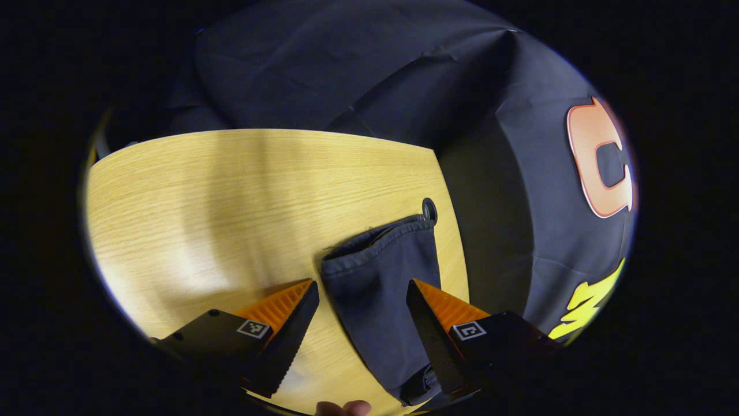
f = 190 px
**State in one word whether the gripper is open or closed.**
Open

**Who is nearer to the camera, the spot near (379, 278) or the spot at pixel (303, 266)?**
the spot at pixel (303, 266)

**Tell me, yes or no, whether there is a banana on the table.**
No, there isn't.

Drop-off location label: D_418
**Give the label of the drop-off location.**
The drop-off location label is D_418.

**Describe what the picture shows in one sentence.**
A wide-angle view shows a gripper with black and orange fingers over a light wooden table with a dark fabric item on it, with dark cloth bearing a couple of colourful letters behind.

